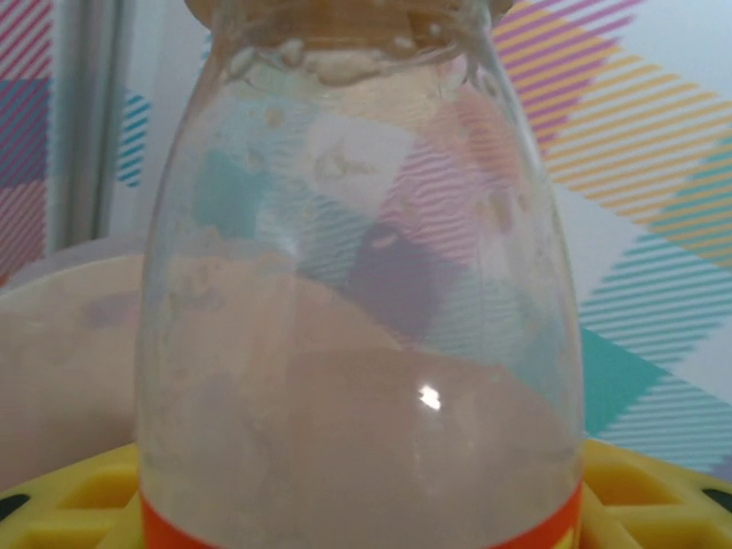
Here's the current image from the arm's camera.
Ranking point x=114, y=183 and point x=627, y=480 by distance from the camera, which comes out farther? -> point x=114, y=183
Point x=614, y=209 — depth? -> about 31 centimeters
I'm checking: point x=604, y=236 further than 76 centimeters from the camera? Reply YES or NO. -> NO
For point x=652, y=160 and point x=613, y=494, which is farther from the camera? -> point x=652, y=160
